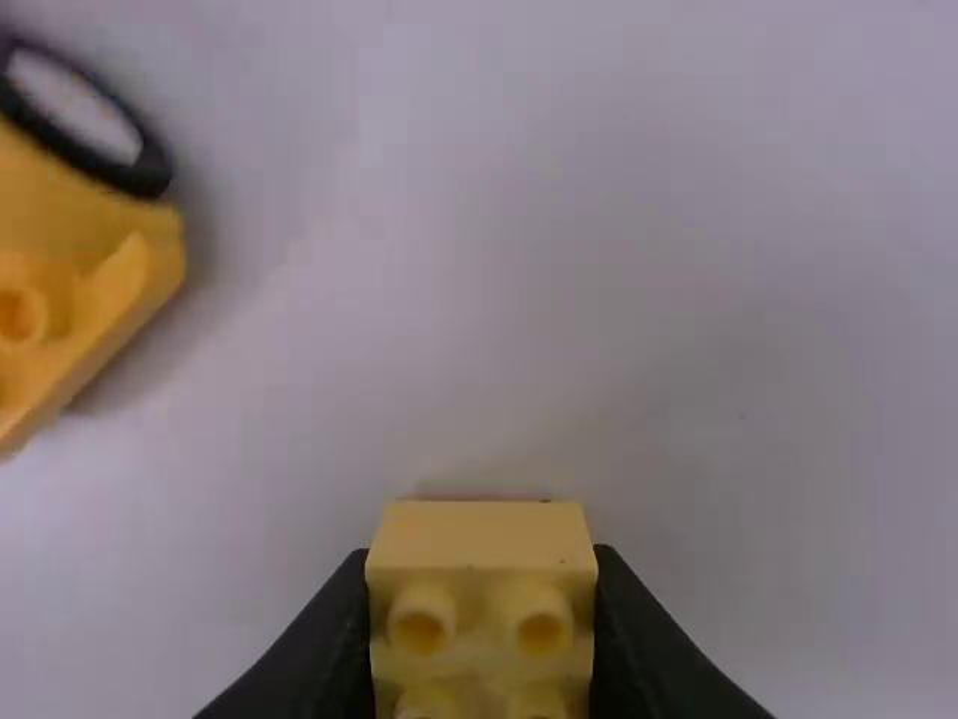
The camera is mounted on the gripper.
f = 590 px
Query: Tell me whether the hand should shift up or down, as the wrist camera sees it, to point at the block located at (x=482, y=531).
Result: up
